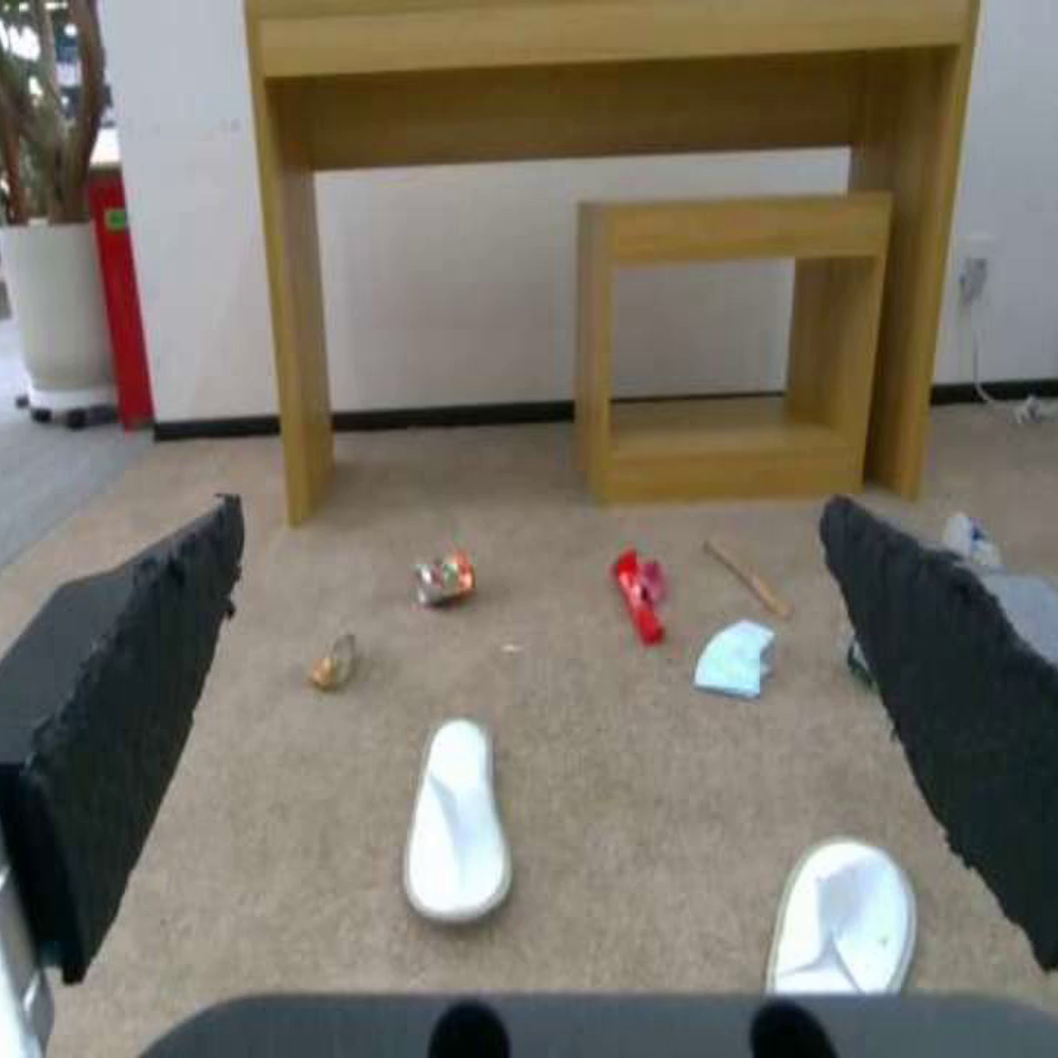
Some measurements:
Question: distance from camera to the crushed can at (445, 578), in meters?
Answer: Depth: 1.201 meters.

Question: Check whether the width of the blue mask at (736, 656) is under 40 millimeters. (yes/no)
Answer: no

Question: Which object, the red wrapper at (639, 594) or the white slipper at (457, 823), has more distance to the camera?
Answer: I think the red wrapper.

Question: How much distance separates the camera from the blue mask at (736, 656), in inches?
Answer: The depth is 39.1 inches.

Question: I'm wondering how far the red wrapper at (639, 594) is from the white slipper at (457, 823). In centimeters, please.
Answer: Best guess: 53.1 centimeters.

